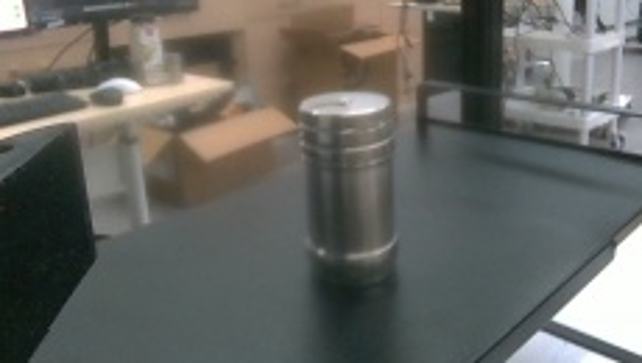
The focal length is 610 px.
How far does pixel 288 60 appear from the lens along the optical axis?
296.4cm

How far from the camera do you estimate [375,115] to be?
0.810 feet

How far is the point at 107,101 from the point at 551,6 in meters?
2.114

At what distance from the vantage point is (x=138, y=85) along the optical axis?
5.153ft

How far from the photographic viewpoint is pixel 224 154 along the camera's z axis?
2327mm

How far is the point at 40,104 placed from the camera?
1358mm

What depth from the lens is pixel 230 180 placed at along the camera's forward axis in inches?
97.85

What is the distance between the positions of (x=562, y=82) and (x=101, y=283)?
10.356 ft

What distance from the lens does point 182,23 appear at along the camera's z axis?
8.547 feet

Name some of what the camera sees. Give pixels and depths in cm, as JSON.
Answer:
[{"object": "metal can", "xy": [347, 188], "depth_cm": 25.5}]

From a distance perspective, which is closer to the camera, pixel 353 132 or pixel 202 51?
pixel 353 132

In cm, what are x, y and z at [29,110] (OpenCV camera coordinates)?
(-63.9, -15.7, 132.0)

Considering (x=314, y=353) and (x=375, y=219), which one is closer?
(x=314, y=353)

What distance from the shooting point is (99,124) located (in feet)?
4.255

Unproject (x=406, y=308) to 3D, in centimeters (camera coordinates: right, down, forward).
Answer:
(3.5, 5.1, 25.3)

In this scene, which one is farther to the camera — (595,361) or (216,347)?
(595,361)

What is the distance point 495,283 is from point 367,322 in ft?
0.207

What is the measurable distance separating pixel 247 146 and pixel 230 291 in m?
2.163
